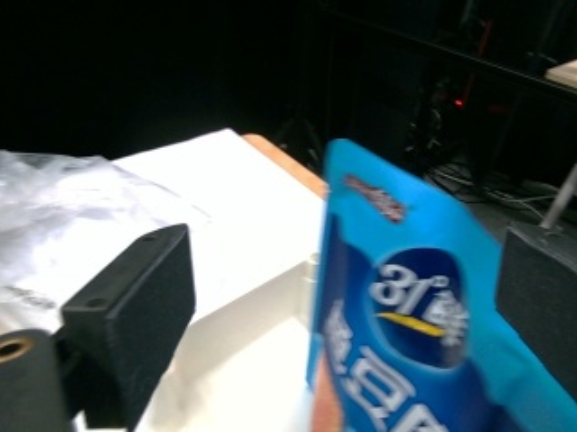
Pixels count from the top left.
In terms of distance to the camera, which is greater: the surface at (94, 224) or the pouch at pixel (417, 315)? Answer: surface at (94, 224)
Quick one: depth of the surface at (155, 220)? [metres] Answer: 0.502
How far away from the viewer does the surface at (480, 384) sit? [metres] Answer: 0.170
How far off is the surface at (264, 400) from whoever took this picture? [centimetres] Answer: 36.2
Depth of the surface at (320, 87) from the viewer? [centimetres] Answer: 164.2
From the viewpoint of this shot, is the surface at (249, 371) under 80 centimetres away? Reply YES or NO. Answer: YES
